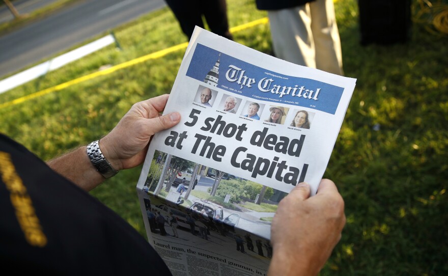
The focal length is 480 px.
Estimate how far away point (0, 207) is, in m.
0.495
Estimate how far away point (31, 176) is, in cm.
52.6
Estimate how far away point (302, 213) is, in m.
0.652
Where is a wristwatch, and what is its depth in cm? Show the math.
Position in the image: (100, 160)
Opposite edges: (89, 143), (111, 176)
Apparent size = sqrt((111 - 89)^2 + (176 - 143)^2) = 40 px
Physical size ≈ 6.8 cm
Depth = focal length * physical size / apparent size = 480 * 6.8 / 40 = 81.6 cm
